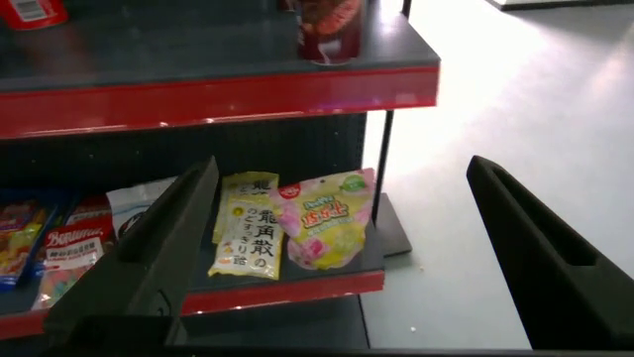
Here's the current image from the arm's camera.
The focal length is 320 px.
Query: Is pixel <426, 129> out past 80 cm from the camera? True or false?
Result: true
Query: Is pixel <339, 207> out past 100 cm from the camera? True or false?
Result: false
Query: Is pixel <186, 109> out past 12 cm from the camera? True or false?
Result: true
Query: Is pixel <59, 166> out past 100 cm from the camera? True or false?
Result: false
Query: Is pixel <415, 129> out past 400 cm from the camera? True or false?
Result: false
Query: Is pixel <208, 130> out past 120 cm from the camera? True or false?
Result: false
